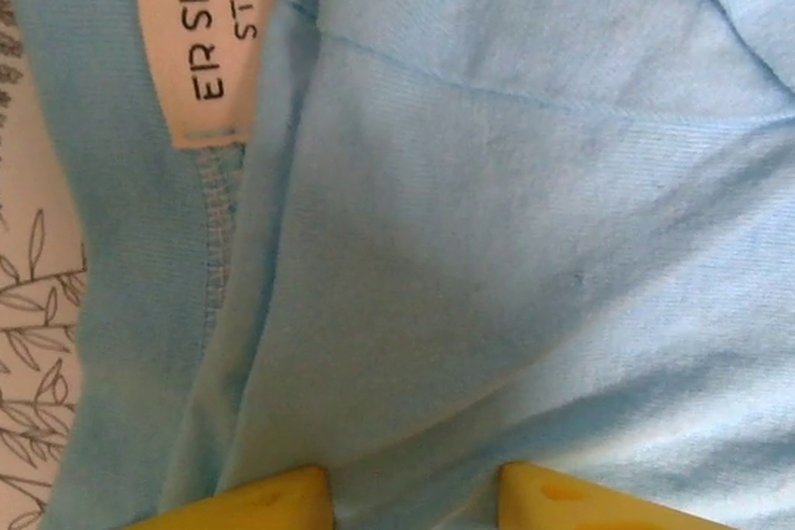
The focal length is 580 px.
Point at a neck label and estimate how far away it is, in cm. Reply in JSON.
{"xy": [206, 30], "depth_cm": 7.5}
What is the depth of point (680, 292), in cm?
8.9
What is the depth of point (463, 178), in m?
0.083
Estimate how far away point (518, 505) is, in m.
0.078
